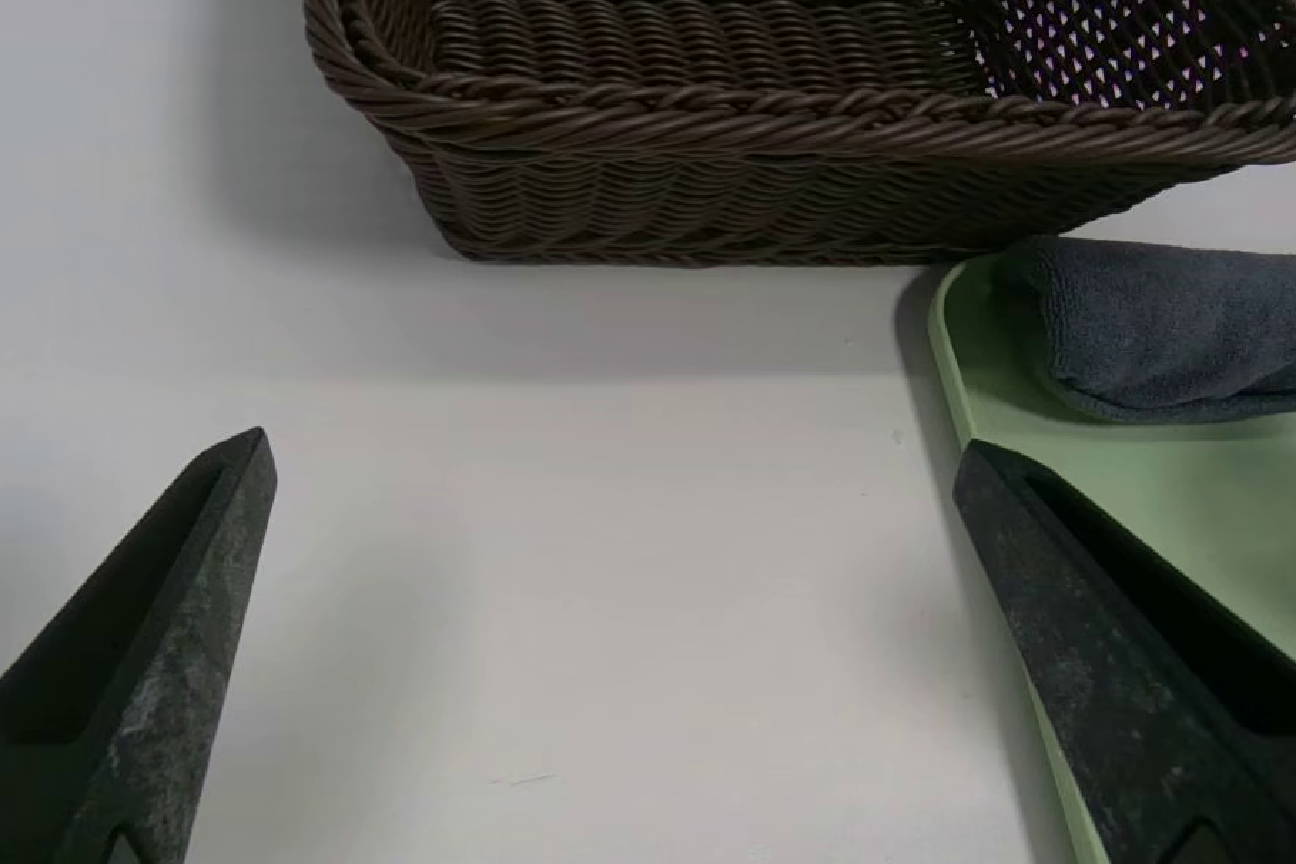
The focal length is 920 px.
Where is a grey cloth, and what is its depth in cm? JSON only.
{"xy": [1185, 335], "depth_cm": 28.5}
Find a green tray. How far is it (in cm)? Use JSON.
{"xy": [1266, 499], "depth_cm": 31.3}
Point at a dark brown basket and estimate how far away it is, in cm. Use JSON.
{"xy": [633, 119], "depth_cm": 22.7}
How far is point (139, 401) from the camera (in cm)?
29.1
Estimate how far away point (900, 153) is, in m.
0.242
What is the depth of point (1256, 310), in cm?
28.5
